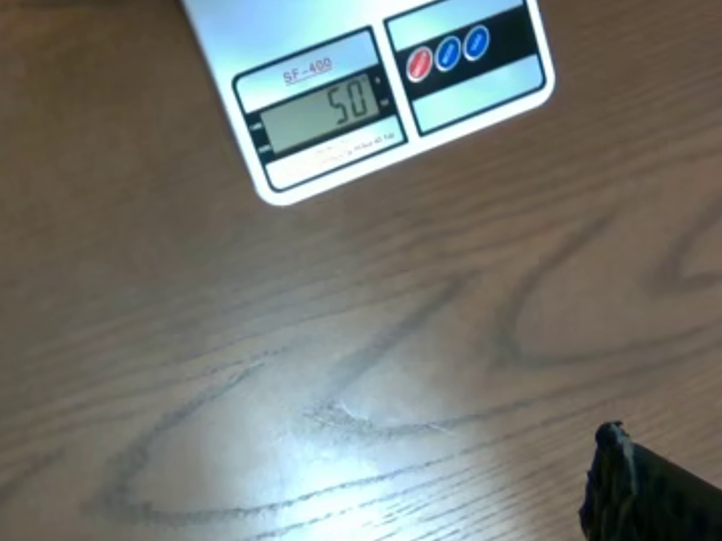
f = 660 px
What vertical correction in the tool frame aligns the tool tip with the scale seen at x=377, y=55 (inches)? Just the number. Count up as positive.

0.8

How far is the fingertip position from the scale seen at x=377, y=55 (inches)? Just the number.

9.1

